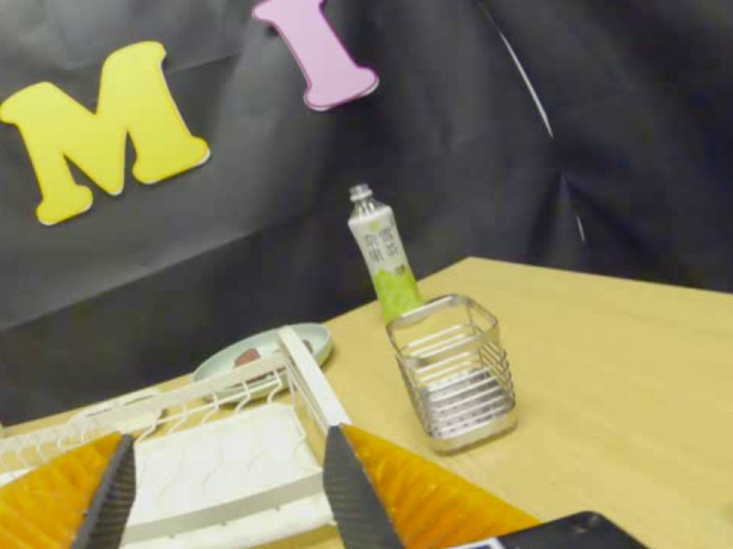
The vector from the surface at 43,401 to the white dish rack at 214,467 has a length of 60.0 centimetres.
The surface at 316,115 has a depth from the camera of 90.4 centimetres.
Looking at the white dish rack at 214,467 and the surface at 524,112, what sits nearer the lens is the white dish rack at 214,467.
